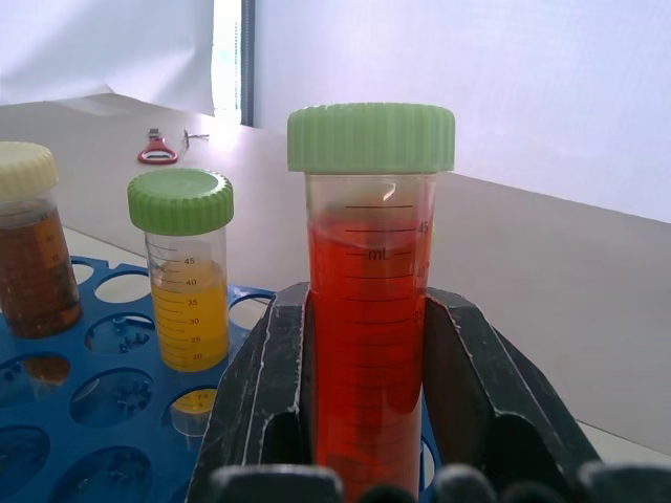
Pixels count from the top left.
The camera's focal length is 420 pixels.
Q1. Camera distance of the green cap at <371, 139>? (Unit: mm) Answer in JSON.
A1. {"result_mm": 70}

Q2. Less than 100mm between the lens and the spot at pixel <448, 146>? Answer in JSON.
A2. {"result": true}

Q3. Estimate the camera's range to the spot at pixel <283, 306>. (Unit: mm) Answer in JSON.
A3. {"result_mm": 81}

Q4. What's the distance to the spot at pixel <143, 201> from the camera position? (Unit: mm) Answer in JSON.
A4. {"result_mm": 126}

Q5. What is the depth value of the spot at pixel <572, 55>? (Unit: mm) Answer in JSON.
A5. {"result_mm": 689}

